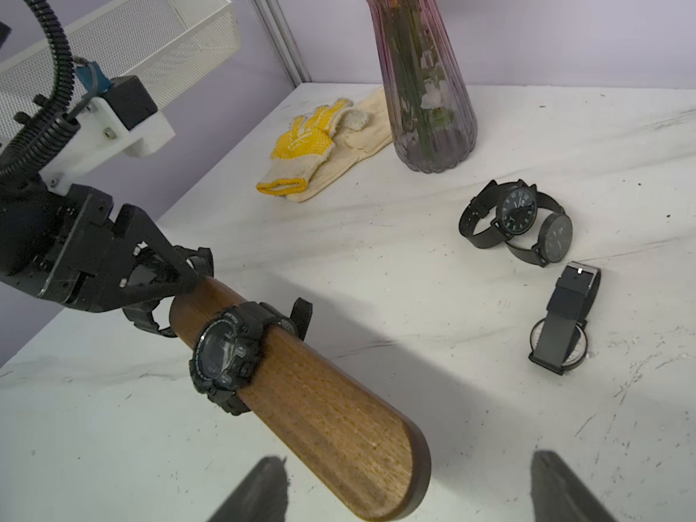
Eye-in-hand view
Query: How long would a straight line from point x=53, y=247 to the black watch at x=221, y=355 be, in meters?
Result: 0.112 m
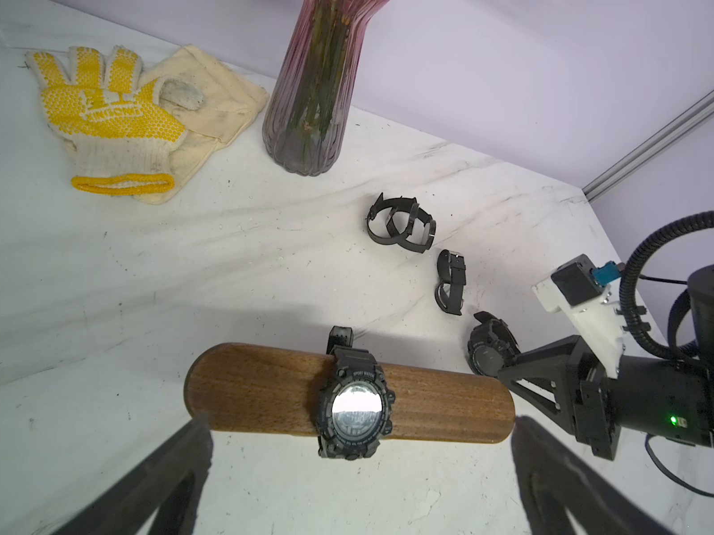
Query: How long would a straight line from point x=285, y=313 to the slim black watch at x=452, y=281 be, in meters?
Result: 0.210 m
